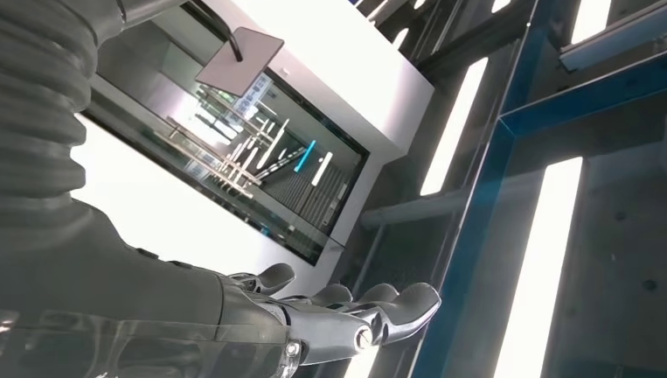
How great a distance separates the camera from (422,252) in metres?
2.744

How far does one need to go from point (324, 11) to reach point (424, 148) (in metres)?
1.491

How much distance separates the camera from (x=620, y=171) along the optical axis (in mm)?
1725

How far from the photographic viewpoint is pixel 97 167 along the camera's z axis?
2643 millimetres

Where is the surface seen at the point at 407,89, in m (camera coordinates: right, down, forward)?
(0.733, -0.973, 3.711)

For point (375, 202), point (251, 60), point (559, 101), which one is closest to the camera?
point (251, 60)

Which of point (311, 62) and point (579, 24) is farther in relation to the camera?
point (311, 62)

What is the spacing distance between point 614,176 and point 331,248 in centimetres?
227.2

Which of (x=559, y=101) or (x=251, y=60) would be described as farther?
(x=559, y=101)

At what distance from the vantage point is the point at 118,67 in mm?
3154

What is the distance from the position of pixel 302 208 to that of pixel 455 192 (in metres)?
1.430

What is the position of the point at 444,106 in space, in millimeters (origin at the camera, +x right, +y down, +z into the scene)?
(1053, -780, 3559)

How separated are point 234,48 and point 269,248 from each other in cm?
206.2

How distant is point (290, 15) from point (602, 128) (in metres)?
2.418

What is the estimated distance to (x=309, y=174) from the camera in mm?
3659

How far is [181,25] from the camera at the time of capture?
346.5 cm

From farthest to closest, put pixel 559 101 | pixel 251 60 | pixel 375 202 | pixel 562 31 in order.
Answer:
pixel 375 202 → pixel 562 31 → pixel 559 101 → pixel 251 60

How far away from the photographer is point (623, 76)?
1811 millimetres

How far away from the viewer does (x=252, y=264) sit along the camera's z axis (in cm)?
307.1

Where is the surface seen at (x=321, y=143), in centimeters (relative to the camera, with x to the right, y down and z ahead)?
(-12.0, -44.7, 378.6)

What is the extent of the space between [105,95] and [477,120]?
2810 millimetres

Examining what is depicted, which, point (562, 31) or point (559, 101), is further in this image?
point (562, 31)

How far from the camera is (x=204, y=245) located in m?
2.903
